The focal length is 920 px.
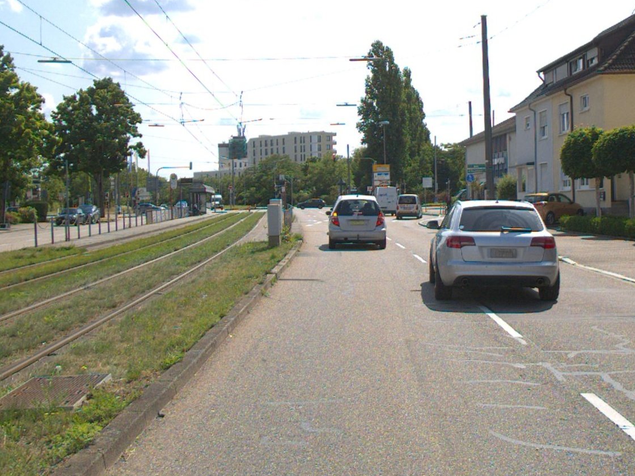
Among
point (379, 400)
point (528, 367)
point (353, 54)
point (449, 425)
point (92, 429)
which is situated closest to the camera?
point (92, 429)

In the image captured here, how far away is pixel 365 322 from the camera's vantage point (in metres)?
11.4

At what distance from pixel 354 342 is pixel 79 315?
4789 millimetres

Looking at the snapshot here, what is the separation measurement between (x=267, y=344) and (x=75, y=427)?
367 cm

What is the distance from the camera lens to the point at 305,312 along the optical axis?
12363 mm

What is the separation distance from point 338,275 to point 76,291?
4.81 meters

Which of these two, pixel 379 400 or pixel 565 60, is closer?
pixel 379 400

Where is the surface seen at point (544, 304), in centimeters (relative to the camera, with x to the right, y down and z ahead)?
(325, 91, 1300)

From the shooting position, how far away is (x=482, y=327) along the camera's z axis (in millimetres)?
11004

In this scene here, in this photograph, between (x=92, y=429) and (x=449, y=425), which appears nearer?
(x=92, y=429)

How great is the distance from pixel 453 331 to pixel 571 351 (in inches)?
69.5

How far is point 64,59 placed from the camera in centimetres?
4810

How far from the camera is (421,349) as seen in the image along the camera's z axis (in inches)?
372

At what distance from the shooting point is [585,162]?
3491 cm

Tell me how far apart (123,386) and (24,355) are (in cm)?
263

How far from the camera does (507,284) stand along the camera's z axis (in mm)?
12573

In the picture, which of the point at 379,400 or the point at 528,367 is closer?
the point at 379,400

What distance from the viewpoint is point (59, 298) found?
15.5 m

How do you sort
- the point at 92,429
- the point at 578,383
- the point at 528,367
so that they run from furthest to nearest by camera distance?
the point at 528,367 > the point at 578,383 > the point at 92,429

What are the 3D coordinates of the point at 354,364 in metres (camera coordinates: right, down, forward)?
(0.34, 1.12, 8.55)

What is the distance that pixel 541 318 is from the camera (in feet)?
38.6

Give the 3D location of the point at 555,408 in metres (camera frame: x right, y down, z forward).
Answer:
(1.76, 1.20, 6.71)

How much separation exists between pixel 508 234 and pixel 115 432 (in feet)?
26.0
